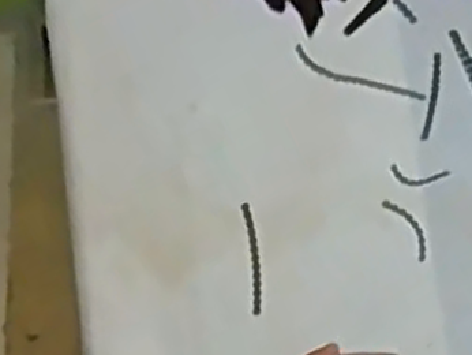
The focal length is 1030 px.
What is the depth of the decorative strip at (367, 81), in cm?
67.0
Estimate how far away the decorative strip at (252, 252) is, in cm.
64.1
